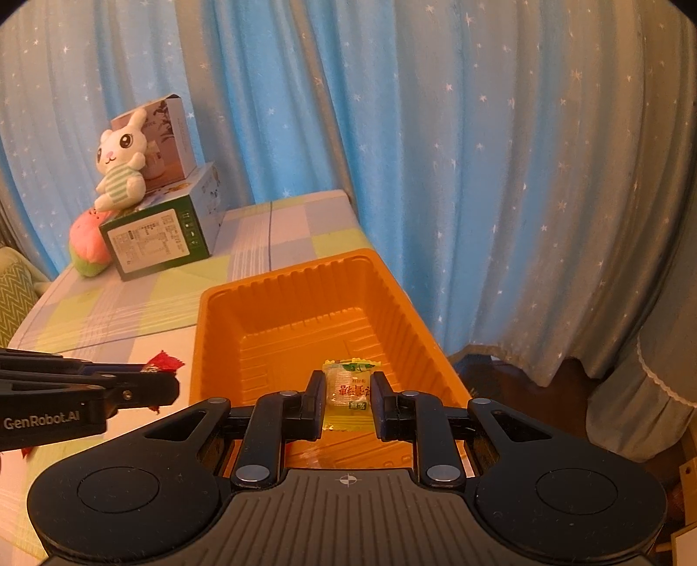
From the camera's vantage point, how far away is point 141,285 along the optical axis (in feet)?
1.70

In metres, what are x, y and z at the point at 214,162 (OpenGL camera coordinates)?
(-0.316, 0.331, -0.686)

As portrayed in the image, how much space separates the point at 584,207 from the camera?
2.258ft

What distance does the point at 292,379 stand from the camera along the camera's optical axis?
33.6cm

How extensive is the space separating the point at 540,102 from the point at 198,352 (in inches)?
33.17

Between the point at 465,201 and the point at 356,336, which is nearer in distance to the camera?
the point at 356,336

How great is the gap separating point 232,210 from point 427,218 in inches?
19.27

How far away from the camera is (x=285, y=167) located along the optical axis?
80.6 cm

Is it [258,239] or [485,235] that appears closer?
[258,239]

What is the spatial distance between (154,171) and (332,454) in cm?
61.9

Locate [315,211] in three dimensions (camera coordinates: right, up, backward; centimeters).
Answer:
(-6.7, 18.6, -65.8)

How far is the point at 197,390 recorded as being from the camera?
25.3cm

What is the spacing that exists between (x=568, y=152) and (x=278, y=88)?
0.75m

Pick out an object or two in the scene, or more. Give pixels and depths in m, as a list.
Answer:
- tray (279, 279): 0.378 m
- plush rabbit (120, 168): 0.452 m
- box (159, 234): 0.507 m

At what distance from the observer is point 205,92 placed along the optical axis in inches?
22.80

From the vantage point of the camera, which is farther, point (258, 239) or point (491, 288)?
point (491, 288)

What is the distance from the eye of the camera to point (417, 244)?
89.0 centimetres

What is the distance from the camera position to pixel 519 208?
77.6 centimetres
